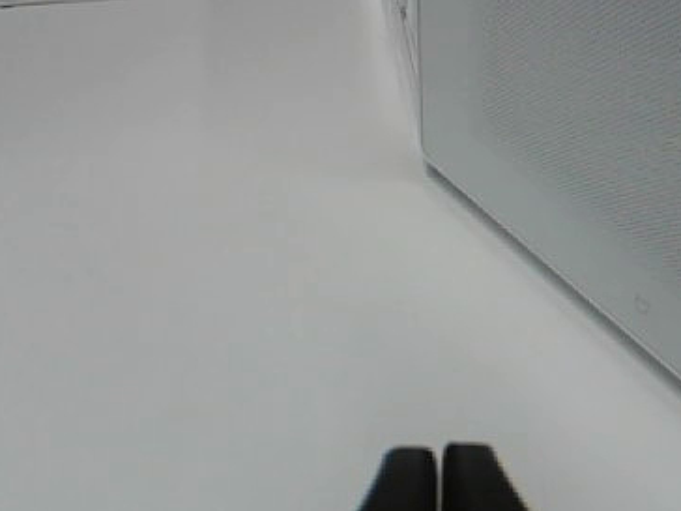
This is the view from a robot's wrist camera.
Tell me the distance between the camera and the spot at (530,504).
=> 376 mm
What is the distance between the camera and the spot at (378,178)?
=> 528 mm
How far does the spot at (290,152) lie from the point of view of this shot?
=> 554 mm
Give an estimate of the distance between the spot at (268,313) and the spot at (290,152).
=> 125 mm
Which is further off, the spot at (23,450) or the spot at (100,257)?
=> the spot at (100,257)
If I'm looking through this camera, how far away is the spot at (268,313)?
=> 467 mm
In the actual world, the spot at (676,75) is how far from the spot at (23,450)?
=> 319 mm
Along the viewing direction, how far away is the spot at (676,75)?
=> 337 mm
